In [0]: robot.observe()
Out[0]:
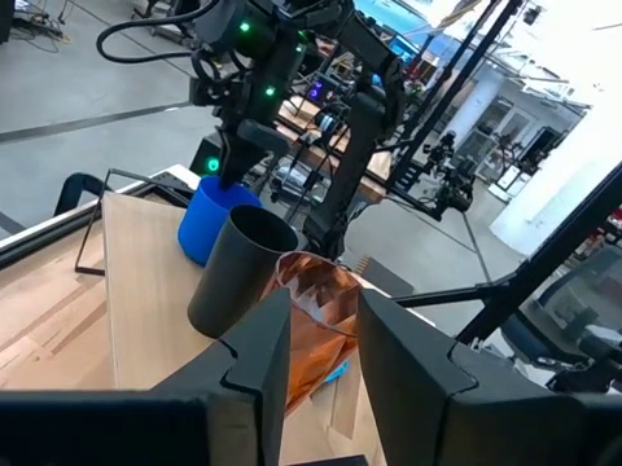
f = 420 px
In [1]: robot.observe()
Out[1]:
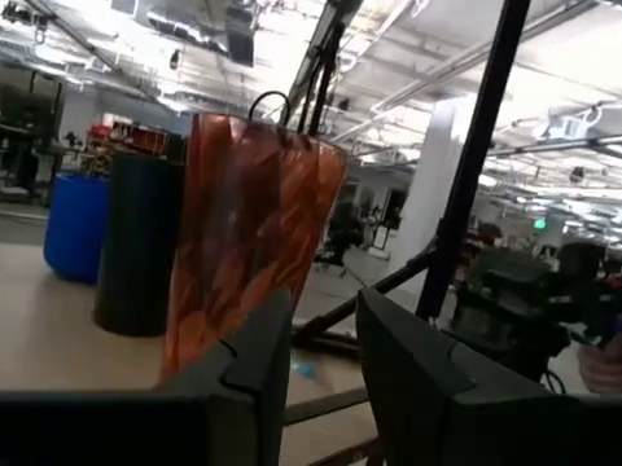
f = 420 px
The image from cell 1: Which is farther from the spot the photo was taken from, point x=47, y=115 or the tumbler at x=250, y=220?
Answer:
point x=47, y=115
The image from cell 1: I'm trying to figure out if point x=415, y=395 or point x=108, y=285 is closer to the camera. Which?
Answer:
point x=415, y=395
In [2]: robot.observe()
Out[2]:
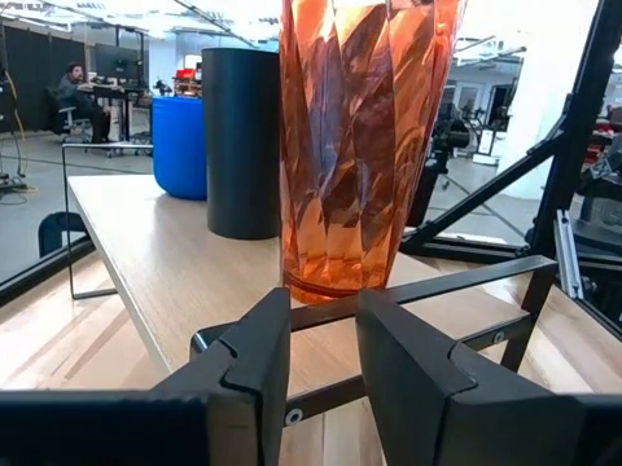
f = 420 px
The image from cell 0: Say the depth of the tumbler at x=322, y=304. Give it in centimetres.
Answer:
34.8 cm
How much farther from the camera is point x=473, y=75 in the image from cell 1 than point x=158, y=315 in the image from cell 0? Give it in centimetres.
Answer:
431.7 cm
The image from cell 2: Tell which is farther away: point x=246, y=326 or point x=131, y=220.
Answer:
point x=131, y=220
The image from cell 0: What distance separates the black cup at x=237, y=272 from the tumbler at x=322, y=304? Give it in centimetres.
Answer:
9.2 cm
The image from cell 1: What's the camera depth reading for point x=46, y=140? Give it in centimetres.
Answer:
531.7 cm
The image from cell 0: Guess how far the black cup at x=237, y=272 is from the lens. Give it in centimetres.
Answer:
39.1 cm
